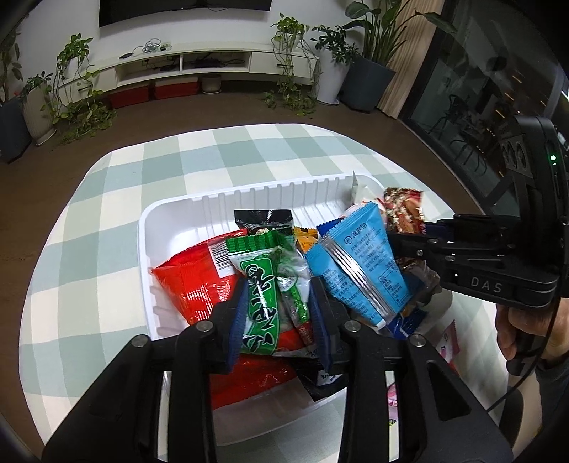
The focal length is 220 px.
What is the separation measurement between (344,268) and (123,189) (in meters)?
0.24

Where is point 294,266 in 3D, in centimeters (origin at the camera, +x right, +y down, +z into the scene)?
(0.9, 2.0, 11.3)

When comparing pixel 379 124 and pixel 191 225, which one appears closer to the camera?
pixel 191 225

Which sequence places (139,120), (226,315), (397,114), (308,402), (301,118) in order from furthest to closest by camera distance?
(397,114), (301,118), (139,120), (308,402), (226,315)

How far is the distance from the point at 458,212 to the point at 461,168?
2.628 ft

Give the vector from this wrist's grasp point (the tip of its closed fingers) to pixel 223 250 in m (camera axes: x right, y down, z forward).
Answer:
(-0.036, -0.019, 0.011)

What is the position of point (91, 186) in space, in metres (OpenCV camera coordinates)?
(-0.235, -0.052, 0.198)

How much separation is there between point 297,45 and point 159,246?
1.79 meters

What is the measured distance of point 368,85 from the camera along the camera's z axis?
1536mm

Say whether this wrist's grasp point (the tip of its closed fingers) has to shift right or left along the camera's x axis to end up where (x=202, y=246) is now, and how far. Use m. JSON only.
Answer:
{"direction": "left", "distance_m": 0.052}

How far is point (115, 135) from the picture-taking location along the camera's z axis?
98.1 centimetres

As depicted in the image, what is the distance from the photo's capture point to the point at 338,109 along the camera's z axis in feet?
5.63

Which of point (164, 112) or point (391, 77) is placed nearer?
point (164, 112)

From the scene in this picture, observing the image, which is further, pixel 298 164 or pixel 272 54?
pixel 272 54

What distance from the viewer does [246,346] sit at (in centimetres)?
10.0

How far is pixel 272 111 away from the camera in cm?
140.5

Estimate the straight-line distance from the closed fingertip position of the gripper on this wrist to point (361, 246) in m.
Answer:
0.06

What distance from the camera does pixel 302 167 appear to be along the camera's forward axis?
0.940 ft

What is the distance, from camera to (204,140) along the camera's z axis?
0.934ft

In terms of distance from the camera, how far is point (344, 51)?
1.28 meters

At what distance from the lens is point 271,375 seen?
0.12 metres

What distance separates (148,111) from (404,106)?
2.55 m

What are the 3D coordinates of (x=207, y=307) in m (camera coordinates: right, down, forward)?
(-0.041, 0.046, 0.117)

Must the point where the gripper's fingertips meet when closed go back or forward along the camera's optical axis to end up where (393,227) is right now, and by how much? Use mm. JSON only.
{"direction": "forward", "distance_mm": 27}

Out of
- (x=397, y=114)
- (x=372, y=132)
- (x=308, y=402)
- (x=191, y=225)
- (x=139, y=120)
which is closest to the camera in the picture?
(x=308, y=402)

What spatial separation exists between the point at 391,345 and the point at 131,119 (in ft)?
5.45

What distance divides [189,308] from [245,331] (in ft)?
0.13
